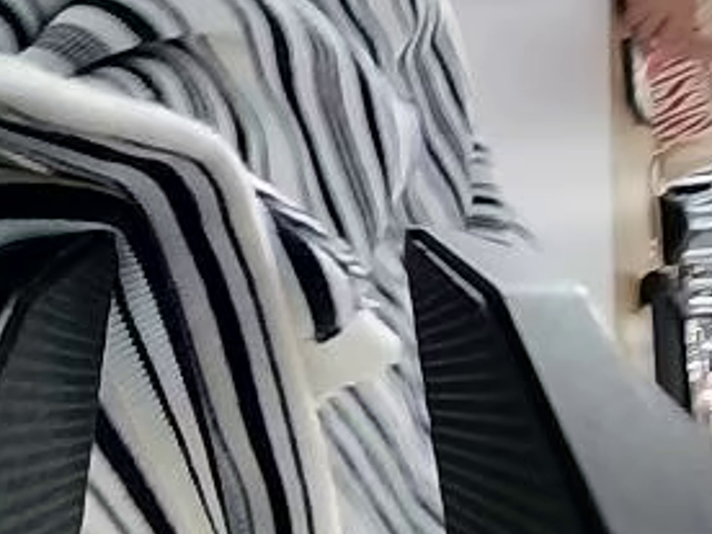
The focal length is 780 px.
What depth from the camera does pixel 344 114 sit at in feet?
0.541

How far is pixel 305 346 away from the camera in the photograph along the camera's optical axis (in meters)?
0.116

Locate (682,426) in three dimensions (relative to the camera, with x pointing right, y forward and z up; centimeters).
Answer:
(2.4, 6.3, -1.2)

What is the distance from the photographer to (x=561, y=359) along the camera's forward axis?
6.7 cm

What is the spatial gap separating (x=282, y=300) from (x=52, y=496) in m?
0.043

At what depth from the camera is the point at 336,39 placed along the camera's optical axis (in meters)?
0.159

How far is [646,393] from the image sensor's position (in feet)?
0.215

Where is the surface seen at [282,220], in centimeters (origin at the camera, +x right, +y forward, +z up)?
(-1.1, 11.1, 0.7)

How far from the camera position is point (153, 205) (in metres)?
0.095

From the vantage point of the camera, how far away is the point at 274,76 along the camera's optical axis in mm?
147

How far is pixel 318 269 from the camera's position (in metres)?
0.115

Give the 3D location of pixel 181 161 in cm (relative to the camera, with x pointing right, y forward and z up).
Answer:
(-2.1, 9.3, 1.3)

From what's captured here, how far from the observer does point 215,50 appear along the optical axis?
136mm

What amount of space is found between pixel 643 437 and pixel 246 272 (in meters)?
0.057
